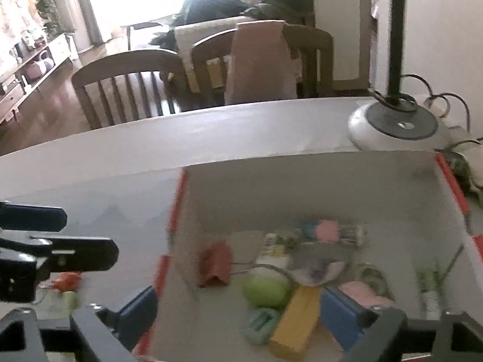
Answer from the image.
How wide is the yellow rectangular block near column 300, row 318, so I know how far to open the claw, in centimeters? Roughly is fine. Roughly 3 cm.
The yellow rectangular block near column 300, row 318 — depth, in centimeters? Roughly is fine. The yellow rectangular block near column 300, row 318 sits about 28 cm away.
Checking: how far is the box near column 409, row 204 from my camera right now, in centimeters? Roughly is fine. Approximately 34 cm.
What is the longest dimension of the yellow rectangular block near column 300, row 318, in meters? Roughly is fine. It's about 0.07 m long.
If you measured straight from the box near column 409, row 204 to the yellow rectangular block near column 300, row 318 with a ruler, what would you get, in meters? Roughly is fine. approx 0.18 m
